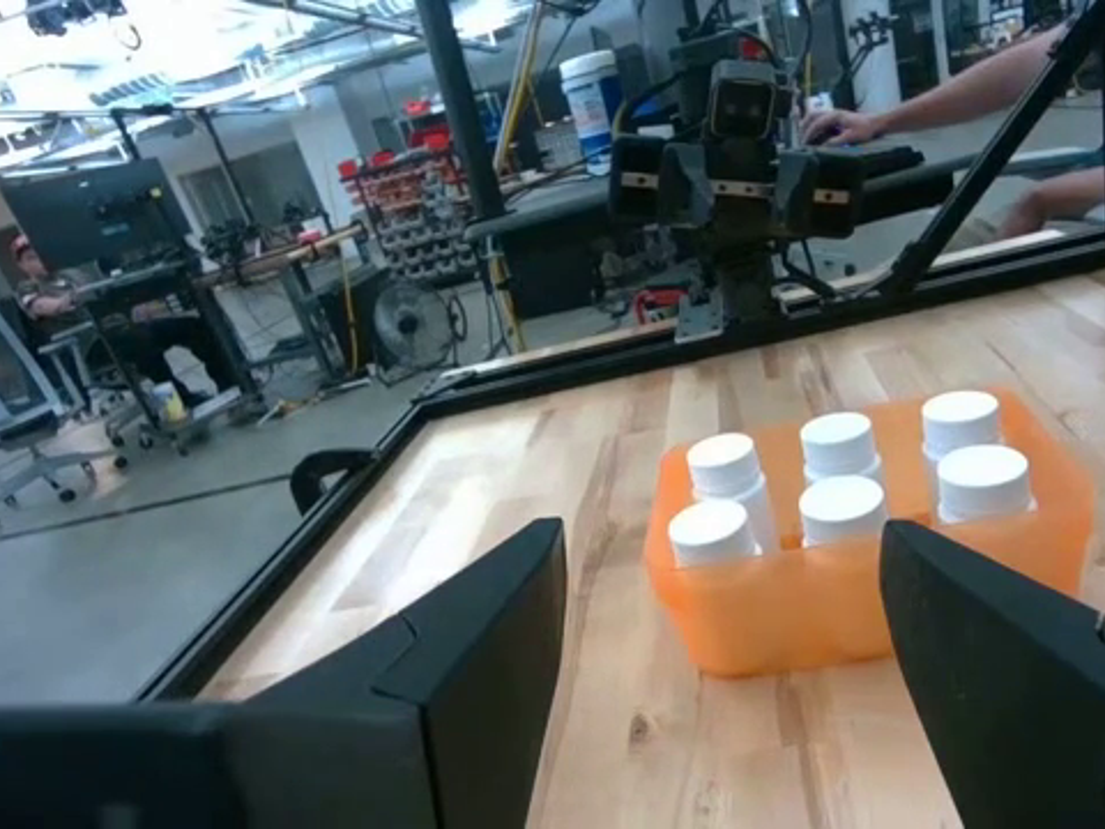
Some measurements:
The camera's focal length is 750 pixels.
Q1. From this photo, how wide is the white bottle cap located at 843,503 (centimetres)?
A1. 3.4 centimetres

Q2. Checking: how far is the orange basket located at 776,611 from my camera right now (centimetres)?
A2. 32.0 centimetres

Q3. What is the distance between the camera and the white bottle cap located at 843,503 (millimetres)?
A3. 318 millimetres

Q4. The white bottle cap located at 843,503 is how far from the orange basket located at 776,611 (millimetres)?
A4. 54 millimetres

